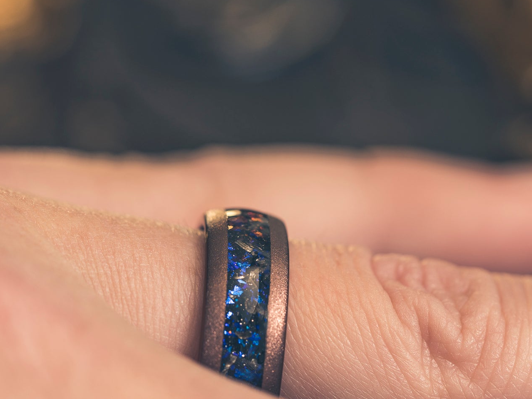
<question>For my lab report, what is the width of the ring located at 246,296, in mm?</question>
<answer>8 mm.</answer>
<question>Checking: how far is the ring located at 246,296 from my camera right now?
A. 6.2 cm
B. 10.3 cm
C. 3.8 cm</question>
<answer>B</answer>
